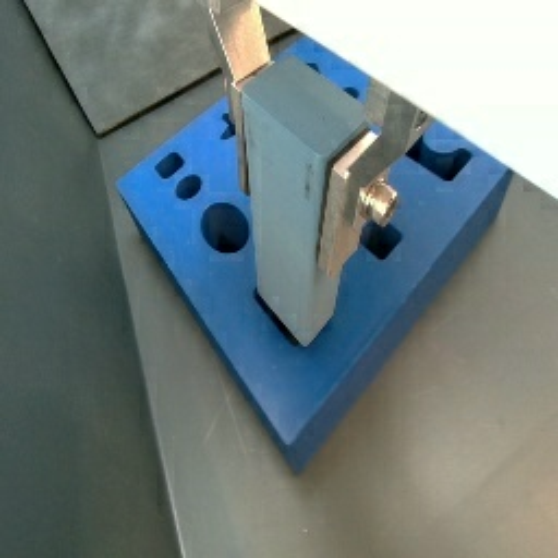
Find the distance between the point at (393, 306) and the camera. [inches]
approx. 7.8 in

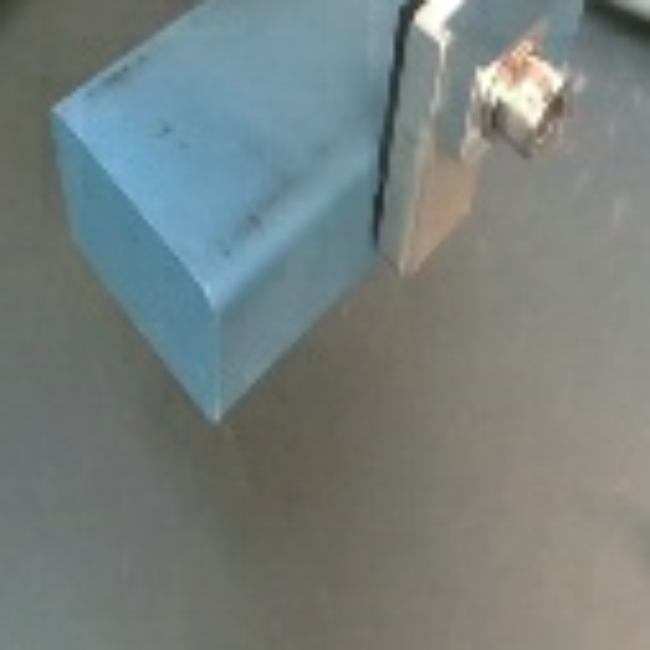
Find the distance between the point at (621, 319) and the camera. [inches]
approx. 9.2 in

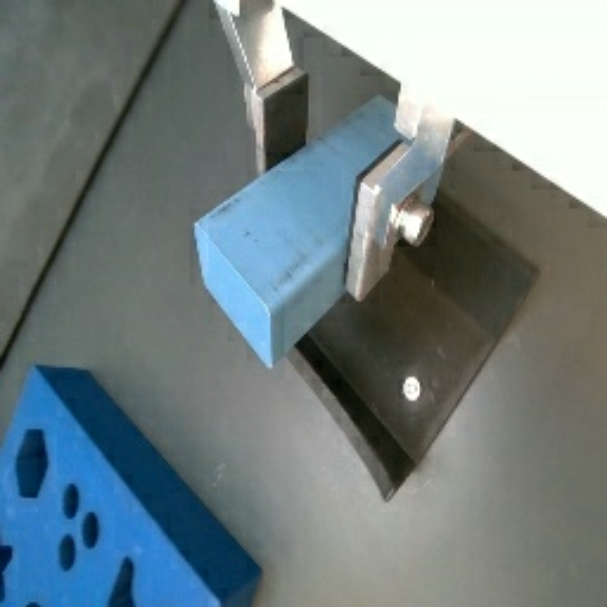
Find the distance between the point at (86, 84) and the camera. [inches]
approx. 14.3 in

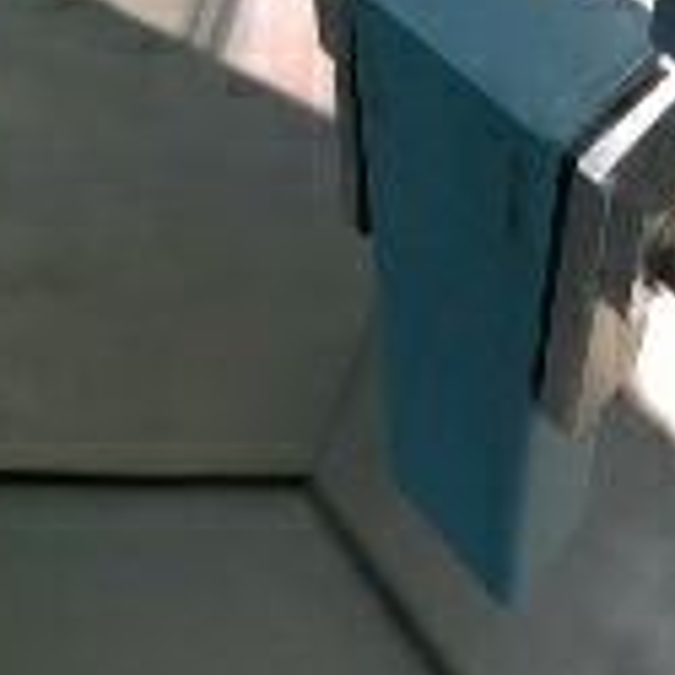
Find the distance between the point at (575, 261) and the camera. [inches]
approx. 4.7 in

